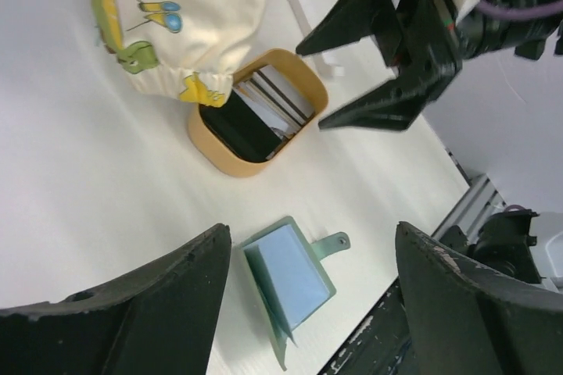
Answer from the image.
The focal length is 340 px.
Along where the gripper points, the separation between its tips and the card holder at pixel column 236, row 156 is 17.5 centimeters.
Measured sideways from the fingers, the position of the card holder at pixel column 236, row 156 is 8.2 centimeters to the left.
